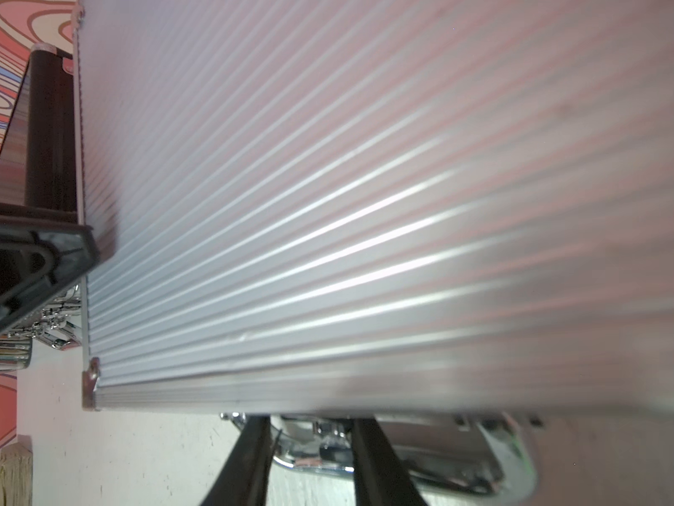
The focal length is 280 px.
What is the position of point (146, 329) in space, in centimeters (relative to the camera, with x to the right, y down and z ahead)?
(-7.4, 2.8, 10.2)

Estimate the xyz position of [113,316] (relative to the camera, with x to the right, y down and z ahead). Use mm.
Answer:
(-98, 26, 114)

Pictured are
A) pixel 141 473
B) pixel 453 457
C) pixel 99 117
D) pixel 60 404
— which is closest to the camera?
pixel 453 457

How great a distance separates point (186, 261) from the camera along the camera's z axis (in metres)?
0.089

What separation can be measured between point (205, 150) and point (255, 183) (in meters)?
0.025

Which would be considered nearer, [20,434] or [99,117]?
[99,117]

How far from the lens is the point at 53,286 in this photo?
0.331 ft

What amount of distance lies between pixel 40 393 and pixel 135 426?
336mm

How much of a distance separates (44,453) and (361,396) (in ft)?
1.847

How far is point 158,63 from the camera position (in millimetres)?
101

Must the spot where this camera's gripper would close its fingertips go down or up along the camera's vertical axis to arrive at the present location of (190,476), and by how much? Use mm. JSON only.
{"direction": "down", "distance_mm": 86}

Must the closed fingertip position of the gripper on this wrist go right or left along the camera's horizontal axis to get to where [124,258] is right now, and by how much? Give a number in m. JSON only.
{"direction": "left", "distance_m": 0.080}

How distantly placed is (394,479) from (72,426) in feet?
1.391

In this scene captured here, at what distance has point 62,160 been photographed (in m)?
0.204

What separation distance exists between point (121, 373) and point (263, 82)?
0.390 feet

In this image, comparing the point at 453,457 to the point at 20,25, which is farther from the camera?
the point at 20,25

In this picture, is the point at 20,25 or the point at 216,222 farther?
the point at 20,25

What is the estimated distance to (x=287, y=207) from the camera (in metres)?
0.070

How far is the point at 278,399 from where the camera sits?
0.073m

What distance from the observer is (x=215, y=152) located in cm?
8.3

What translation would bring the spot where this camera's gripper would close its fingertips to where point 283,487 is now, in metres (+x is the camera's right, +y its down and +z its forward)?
(-0.017, 0.056, 0.041)

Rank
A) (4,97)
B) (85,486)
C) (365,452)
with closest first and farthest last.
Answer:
(365,452)
(85,486)
(4,97)

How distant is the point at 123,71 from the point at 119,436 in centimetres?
27.6

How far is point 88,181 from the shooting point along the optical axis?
0.131m

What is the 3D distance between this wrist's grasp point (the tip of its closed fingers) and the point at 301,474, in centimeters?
5.8

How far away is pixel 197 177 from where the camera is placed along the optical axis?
3.41 inches

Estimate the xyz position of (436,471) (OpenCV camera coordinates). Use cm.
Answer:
(3.3, 7.0, 10.1)
